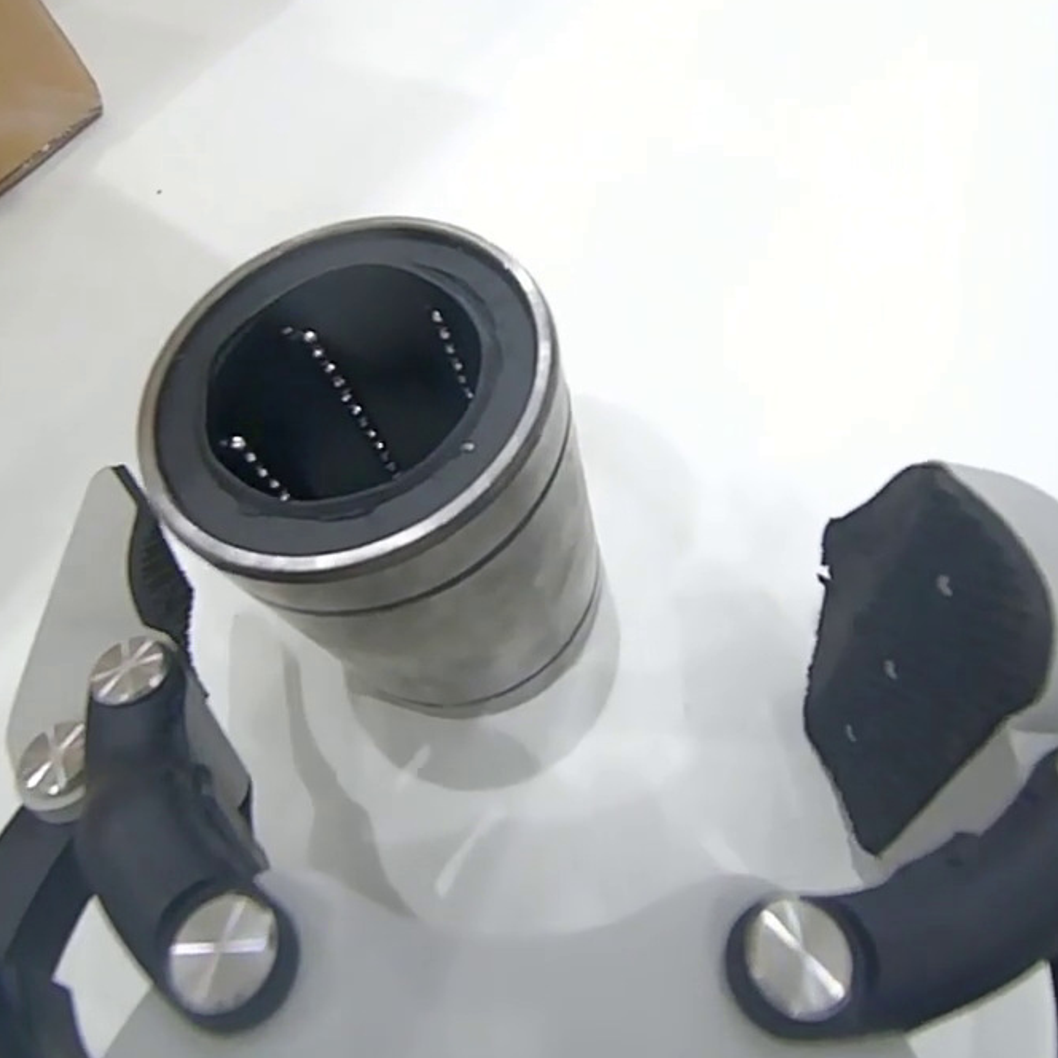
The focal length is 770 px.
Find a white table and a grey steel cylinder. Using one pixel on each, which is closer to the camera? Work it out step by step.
White table: pixel (827, 176), depth ≈ 19.1 cm
Grey steel cylinder: pixel (442, 576), depth ≈ 9.2 cm
Comparison: 9.2 < 19.1
Answer: grey steel cylinder
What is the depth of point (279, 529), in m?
0.09
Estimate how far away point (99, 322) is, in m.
0.21
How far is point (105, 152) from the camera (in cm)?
25.9
